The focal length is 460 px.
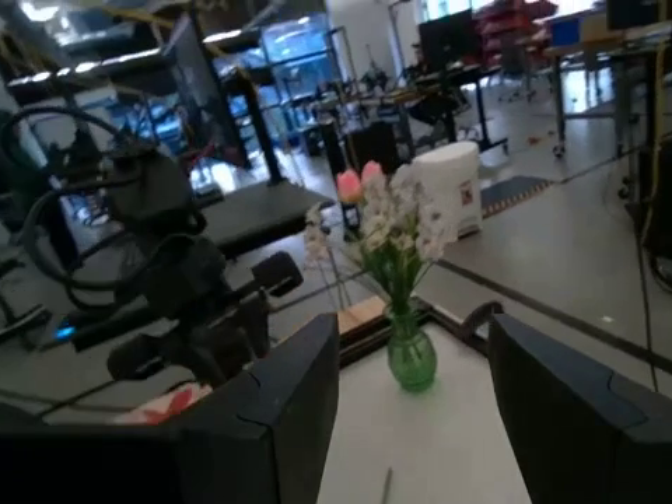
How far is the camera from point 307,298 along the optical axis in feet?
9.790

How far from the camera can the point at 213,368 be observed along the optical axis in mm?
412

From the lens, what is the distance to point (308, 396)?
0.074m

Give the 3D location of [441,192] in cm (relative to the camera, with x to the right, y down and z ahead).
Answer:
(73.2, -40.9, 309.1)

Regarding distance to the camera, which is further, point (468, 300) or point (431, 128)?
point (431, 128)

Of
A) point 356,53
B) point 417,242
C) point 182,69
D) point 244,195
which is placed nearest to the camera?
point 417,242

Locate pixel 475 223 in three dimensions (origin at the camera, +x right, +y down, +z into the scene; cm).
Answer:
(102.4, -21.0, 326.5)

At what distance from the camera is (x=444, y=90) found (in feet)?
15.533

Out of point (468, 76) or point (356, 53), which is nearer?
point (468, 76)

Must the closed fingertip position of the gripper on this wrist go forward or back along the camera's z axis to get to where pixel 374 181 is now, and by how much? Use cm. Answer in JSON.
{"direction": "forward", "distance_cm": 49.1}

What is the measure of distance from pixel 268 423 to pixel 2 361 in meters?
4.132

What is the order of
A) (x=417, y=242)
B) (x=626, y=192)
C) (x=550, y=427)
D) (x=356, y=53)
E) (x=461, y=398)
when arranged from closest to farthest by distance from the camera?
(x=550, y=427) → (x=417, y=242) → (x=461, y=398) → (x=626, y=192) → (x=356, y=53)

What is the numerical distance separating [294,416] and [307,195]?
4.391 feet

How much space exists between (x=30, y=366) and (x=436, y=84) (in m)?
4.323

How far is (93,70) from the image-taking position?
4.940 meters

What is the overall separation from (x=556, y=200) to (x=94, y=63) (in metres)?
4.733

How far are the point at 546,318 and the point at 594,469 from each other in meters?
2.340

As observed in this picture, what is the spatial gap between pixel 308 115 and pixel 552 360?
220.33 inches

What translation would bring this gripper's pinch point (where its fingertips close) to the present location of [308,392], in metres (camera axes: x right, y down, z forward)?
(-0.024, 0.004, -0.034)

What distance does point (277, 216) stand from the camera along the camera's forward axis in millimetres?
1255

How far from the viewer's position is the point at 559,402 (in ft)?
0.225

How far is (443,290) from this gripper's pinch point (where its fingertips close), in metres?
2.649

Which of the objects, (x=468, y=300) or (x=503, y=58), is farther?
(x=503, y=58)

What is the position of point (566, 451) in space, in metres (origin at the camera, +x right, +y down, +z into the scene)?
(0.036, 0.031, 0.067)

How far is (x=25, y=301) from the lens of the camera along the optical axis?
3815 mm

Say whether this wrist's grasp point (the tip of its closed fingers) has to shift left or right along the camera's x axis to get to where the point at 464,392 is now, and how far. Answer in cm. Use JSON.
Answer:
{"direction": "right", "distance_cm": 16.6}

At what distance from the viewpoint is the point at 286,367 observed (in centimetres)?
7.7
